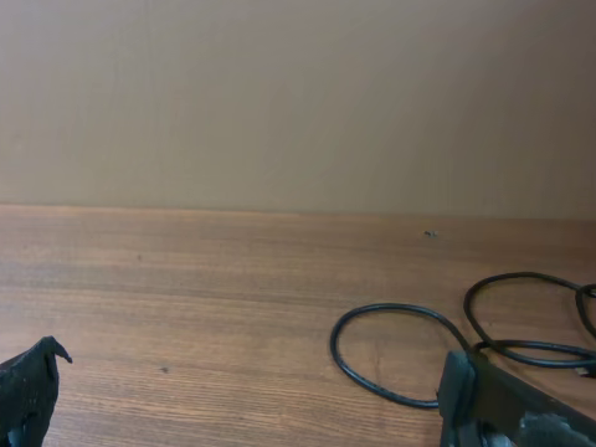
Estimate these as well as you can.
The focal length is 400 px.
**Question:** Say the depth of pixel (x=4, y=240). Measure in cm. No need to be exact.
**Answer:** 53 centimetres

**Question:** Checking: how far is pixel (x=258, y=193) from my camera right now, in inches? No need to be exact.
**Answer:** 25 inches

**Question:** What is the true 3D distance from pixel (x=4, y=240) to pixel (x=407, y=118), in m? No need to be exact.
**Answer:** 0.60 metres

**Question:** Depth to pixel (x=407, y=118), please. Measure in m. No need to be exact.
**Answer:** 0.59 metres

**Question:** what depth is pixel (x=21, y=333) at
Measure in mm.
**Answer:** 362 millimetres

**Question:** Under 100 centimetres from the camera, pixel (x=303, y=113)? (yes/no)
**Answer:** yes

